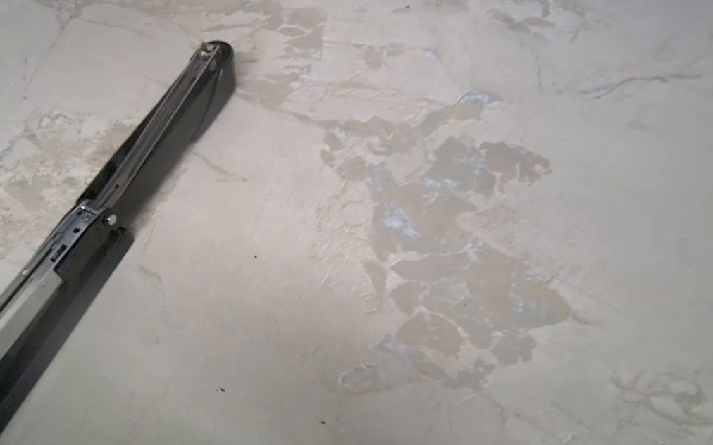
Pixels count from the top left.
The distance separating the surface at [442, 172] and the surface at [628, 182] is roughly 93 millimeters.
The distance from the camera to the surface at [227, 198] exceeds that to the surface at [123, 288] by 39 millimeters.
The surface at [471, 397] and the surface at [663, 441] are 74 millimeters apart.
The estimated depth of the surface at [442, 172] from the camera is 303 millimeters.
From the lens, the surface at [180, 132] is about 293 millimeters away.
